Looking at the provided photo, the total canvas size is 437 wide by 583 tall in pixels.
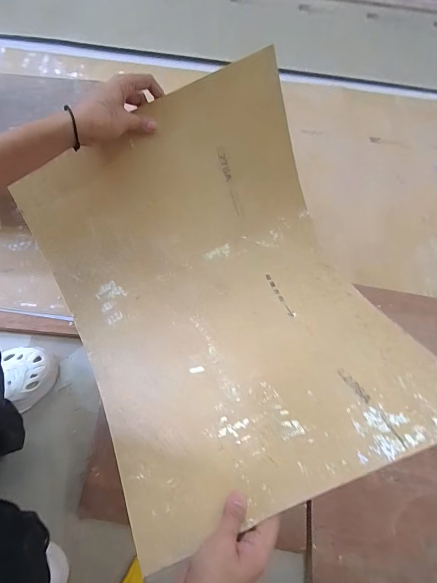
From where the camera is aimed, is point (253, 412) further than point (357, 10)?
No

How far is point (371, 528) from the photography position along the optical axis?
62.4 cm

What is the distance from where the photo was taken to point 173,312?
511mm

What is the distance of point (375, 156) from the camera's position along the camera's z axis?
97.7 centimetres

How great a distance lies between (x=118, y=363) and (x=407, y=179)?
883 mm

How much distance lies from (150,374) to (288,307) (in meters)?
0.23

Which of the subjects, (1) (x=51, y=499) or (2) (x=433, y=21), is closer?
(1) (x=51, y=499)

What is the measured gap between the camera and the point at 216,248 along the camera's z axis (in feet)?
1.75

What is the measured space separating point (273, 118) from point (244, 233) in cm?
15.8

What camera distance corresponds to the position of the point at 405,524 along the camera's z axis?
2.092ft

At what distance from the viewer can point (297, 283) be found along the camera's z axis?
542 millimetres

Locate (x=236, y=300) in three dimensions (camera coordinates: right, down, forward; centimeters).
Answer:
(1.9, 1.6, 52.7)

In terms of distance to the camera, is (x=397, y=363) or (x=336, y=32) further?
(x=336, y=32)

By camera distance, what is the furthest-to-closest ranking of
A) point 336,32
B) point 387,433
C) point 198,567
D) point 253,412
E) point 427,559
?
point 336,32, point 427,559, point 253,412, point 387,433, point 198,567

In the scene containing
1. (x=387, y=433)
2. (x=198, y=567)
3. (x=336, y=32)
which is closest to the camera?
(x=198, y=567)

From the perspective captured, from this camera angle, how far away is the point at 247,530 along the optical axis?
336 millimetres

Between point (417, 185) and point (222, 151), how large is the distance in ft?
2.23

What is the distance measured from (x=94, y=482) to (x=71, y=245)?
0.40 m

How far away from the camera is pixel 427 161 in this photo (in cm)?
103.3

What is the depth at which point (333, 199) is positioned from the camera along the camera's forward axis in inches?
34.33

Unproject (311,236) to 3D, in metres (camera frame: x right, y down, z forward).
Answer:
(0.132, -0.081, 0.563)

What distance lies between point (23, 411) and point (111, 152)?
468 millimetres

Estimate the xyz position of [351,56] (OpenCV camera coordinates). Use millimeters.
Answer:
(404, -757, 1257)
